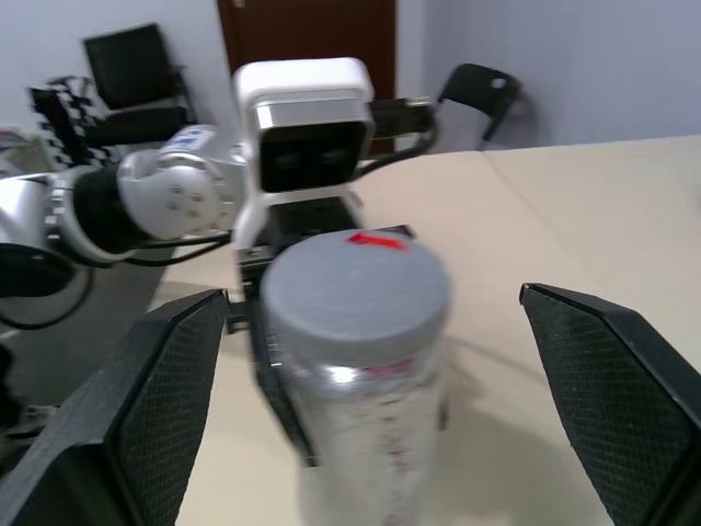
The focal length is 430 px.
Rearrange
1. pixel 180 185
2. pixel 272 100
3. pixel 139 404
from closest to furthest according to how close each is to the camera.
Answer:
pixel 139 404, pixel 272 100, pixel 180 185

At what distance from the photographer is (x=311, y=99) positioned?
0.508 feet

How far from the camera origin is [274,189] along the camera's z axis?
18.9 cm

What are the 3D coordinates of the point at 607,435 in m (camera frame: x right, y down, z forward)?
(0.045, 0.029, 0.072)

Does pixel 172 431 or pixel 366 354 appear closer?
pixel 172 431

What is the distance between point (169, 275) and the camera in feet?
1.383

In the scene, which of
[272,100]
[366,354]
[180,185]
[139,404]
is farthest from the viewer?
[180,185]

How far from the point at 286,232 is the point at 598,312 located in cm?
13.2

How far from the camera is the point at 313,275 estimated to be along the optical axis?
117 mm

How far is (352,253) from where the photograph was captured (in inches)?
4.88

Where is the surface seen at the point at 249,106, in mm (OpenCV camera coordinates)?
(-33, -56, 156)

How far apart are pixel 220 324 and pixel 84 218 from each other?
226 mm

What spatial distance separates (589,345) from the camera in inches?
3.04

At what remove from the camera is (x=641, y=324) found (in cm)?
7.2

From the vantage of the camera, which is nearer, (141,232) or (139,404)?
(139,404)

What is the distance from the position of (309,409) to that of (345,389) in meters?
0.020

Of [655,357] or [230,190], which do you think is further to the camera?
[230,190]

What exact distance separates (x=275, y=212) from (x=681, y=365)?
0.156 m

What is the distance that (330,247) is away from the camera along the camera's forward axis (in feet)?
0.421

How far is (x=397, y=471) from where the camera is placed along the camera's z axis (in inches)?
5.07

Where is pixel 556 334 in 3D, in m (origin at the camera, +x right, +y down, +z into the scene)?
(0.045, 0.015, 0.089)

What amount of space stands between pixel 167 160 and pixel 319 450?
0.194m

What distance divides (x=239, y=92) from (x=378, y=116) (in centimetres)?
6.0
